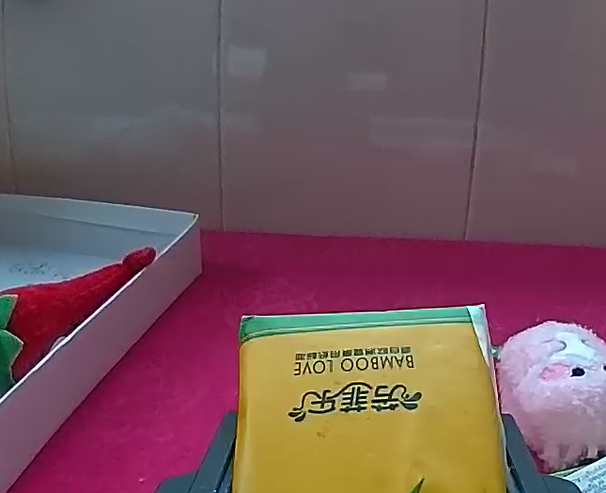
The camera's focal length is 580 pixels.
Input: how far the spot at 303,51 from the spot at 7,347
Use m.
Output: 0.291
Input: camera to the spot at 296,405 distance pls
Use m.
Output: 0.101
Input: What's the depth of the spot at 303,51 in this frame, in m?
Output: 0.416
Input: What's the camera's distance to the spot at 109,383, in m?
Output: 0.280
Input: Can you tell how far the spot at 7,347 is from the camera, in m?
Output: 0.242
Input: For my depth test, please say which of the spot at 332,332 and the spot at 209,166 is the farther object.
Output: spot at 209,166
Input: Give me the depth of the spot at 533,165. Use m.
Output: 0.427
